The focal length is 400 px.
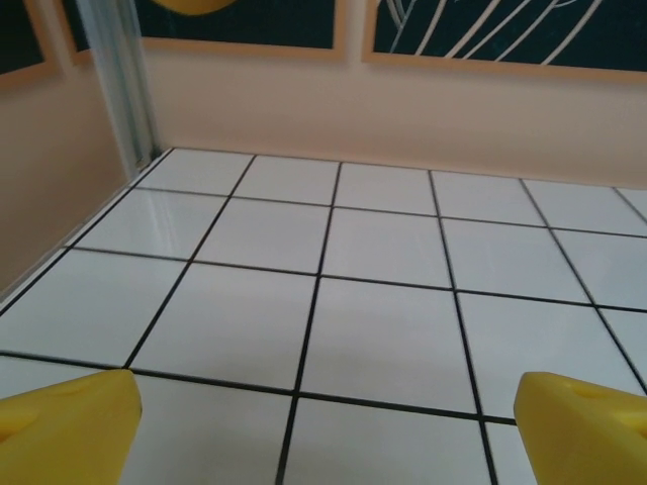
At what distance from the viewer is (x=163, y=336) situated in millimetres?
248

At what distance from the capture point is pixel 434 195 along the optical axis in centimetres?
40.8

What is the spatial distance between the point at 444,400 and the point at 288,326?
0.10 metres

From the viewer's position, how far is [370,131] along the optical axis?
471 millimetres

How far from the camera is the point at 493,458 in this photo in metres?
0.19

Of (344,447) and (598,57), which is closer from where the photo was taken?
(344,447)

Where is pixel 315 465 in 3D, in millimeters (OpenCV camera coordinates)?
(-3, 105, 189)

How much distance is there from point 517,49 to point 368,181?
7.87 inches

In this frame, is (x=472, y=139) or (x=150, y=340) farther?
(x=472, y=139)

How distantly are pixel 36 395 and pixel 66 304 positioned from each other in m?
0.22

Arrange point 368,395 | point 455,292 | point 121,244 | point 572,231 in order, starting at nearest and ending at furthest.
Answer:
point 368,395 → point 455,292 → point 121,244 → point 572,231

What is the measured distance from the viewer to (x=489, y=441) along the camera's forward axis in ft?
0.66

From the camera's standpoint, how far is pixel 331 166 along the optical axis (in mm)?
448

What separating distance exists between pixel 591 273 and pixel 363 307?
19.0 centimetres

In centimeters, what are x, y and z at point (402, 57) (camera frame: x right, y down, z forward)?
(8.6, -19.8, 42.0)

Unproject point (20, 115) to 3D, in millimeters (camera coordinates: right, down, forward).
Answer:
(-258, -111, 339)

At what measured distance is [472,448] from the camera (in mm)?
198

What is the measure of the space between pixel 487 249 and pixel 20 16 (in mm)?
439

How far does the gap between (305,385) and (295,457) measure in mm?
40

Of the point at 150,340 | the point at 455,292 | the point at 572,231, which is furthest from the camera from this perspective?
the point at 572,231

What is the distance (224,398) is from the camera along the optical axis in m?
0.21

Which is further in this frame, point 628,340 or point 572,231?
point 572,231

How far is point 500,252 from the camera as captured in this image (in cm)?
33.1
